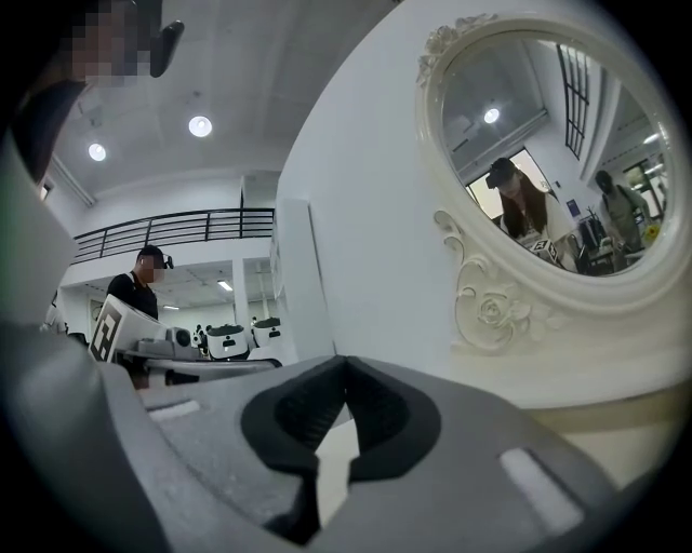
farther one between point [457, 223] and point [252, 337]: point [252, 337]
farther item, point [214, 311] vs point [301, 152]: point [214, 311]
point [278, 218] distance from lens (cm): 109
distance camera to point [446, 164] (cm): 28
real distance point [389, 232] to point [301, 152] (cm): 159
point [389, 232] range from camera (cm): 52
point [457, 223]–point [252, 337] distance (cm): 297
point [278, 218] distance from point [446, 164] (cm): 109
